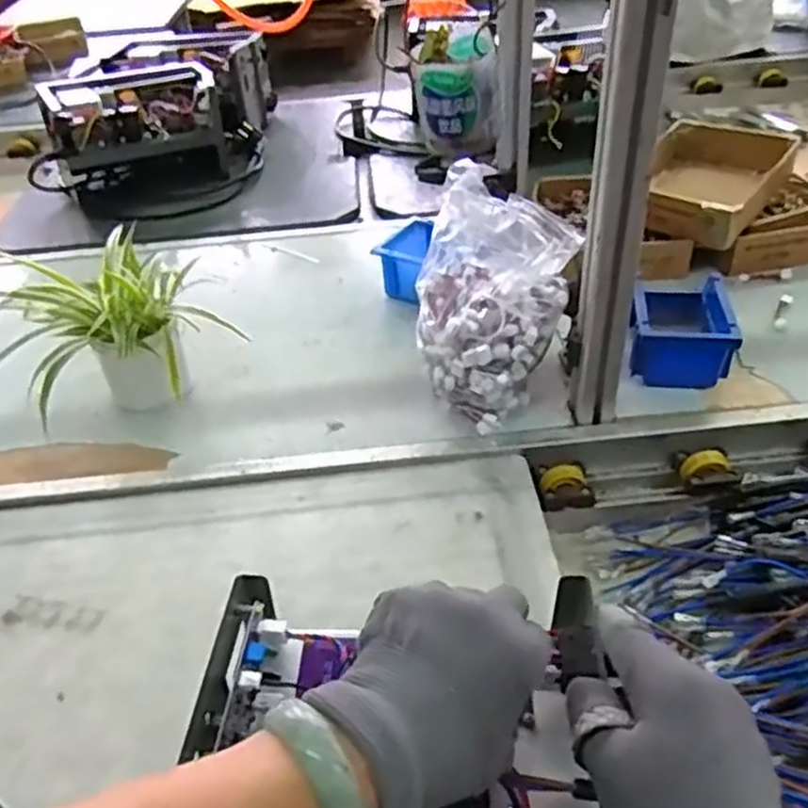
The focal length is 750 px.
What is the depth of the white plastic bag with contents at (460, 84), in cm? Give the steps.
Edges: (453, 32), (453, 158)
Physical size: about 9.2 cm
Size in pixels = 158 - 32 = 126 px
Depth = focal length * physical size / size in pixels = 750 * 9.2 / 126 = 54.8 cm
